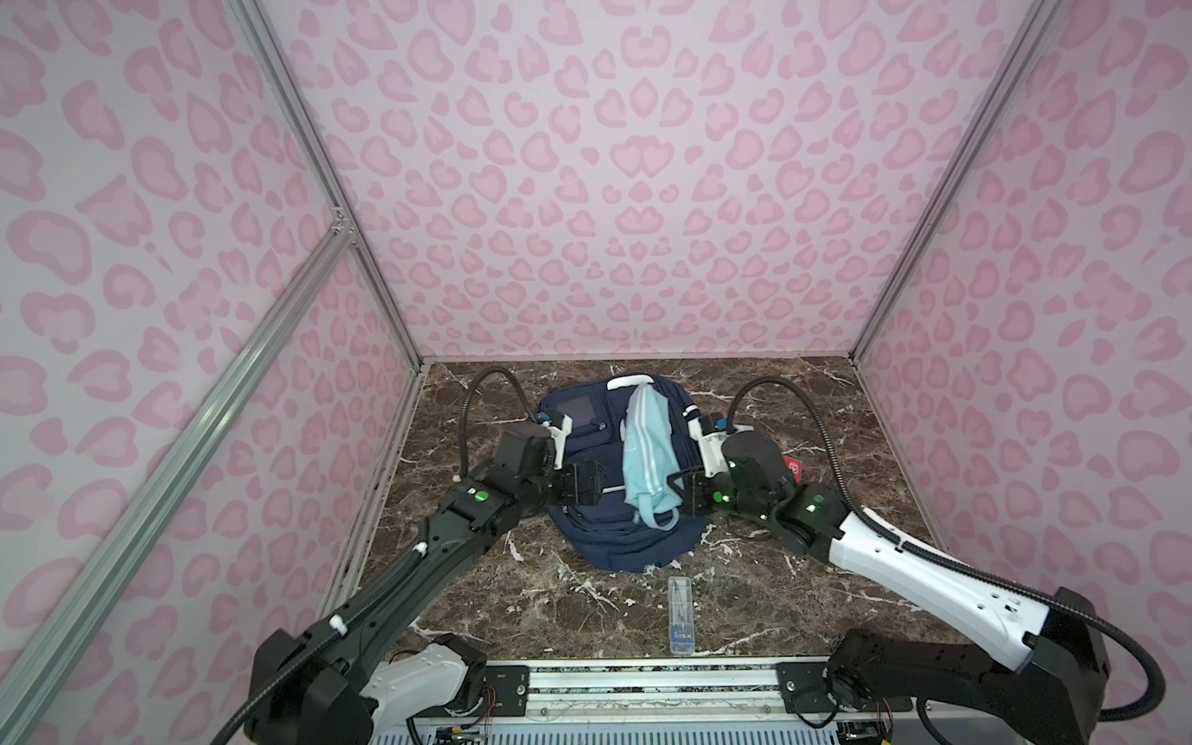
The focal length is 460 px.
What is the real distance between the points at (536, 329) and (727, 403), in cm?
52.2
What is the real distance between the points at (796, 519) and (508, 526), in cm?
34.5
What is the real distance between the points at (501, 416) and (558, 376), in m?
0.18
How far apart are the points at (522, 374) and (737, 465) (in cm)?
74.5
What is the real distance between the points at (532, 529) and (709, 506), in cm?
40.7
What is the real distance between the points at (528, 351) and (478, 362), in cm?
13.4
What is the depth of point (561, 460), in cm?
70.8
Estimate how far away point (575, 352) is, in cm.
126.6
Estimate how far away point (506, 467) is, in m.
0.60
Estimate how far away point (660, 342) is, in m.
1.24
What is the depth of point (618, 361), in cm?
123.1
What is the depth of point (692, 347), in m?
1.26
